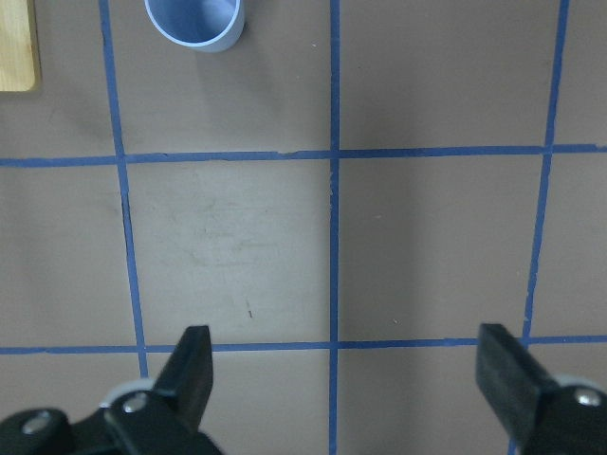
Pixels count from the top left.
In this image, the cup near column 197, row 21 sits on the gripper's left.
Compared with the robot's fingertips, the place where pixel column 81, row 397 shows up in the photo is lower.
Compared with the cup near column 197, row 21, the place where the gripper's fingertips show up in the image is lower.
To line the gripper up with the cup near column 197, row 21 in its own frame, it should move 136 millimeters to the left and 184 millimeters up.
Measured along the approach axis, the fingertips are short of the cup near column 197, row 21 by 339 millimeters.
